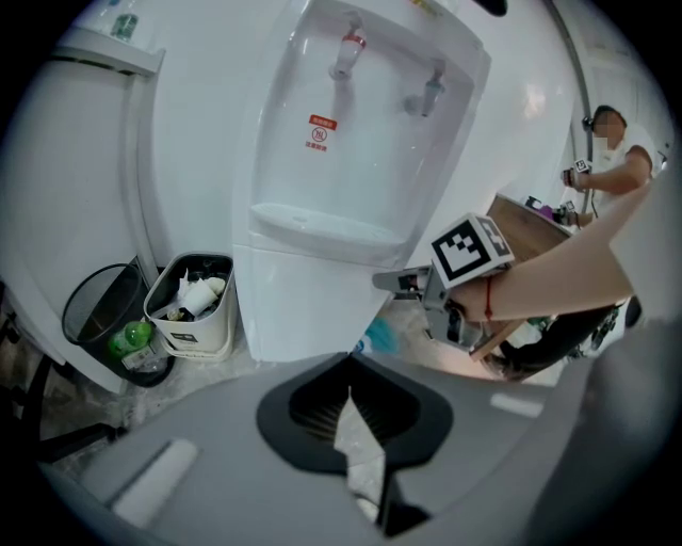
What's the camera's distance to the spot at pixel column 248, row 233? 19.1 centimetres
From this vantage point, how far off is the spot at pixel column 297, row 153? 16.8 centimetres
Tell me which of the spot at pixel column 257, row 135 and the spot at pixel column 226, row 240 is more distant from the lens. The spot at pixel column 226, row 240
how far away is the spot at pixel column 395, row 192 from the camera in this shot 22.5 centimetres
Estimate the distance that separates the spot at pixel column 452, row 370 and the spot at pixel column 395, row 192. 76.2 centimetres
